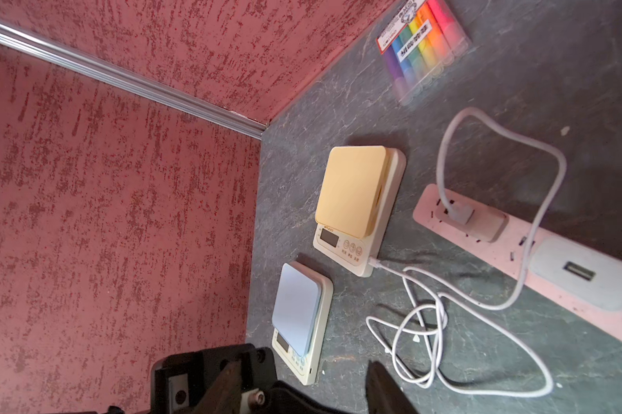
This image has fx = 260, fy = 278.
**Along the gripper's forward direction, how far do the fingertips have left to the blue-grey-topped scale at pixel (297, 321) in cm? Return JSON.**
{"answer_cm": 29.3}

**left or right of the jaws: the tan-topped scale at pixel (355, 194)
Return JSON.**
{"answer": "right"}

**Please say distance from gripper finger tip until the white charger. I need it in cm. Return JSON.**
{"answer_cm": 17.6}

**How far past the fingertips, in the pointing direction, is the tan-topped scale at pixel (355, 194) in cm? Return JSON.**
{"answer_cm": 31.1}

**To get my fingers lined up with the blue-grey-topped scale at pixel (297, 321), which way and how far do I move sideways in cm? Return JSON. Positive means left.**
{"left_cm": 0.5}

